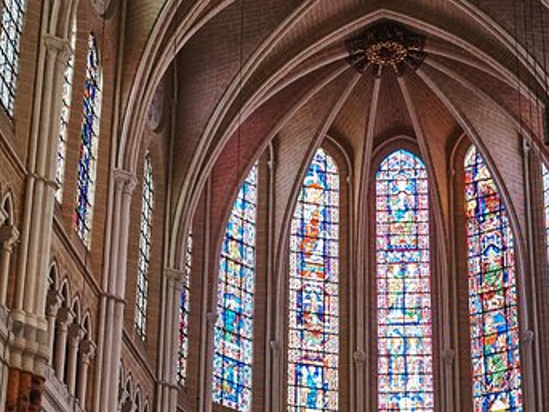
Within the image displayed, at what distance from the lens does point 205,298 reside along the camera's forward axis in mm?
35680

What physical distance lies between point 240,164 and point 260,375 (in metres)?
5.38

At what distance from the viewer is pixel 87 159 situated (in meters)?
28.2

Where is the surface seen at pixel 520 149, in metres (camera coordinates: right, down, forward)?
(6.22, -1.41, 37.27)

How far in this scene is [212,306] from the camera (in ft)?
117

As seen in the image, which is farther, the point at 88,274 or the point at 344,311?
the point at 344,311

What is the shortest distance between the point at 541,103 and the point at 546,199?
3.42 meters

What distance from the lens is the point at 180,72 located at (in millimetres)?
34628

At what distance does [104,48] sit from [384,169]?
1225 centimetres

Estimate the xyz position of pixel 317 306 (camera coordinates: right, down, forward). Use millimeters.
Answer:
(1132, 2641, 38279)

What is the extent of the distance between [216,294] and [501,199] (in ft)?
25.5

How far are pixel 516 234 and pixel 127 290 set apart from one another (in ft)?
36.5

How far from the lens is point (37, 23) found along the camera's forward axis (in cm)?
2484

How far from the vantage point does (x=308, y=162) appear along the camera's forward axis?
126ft

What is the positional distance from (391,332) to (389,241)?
252 cm

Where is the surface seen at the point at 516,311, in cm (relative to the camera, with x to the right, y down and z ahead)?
(604, 265, 3675)

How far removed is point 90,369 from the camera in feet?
90.0

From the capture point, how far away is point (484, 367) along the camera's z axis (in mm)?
37007

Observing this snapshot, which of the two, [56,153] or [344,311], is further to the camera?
[344,311]

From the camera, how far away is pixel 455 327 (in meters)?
37.5

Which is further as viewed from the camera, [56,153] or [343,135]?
[343,135]
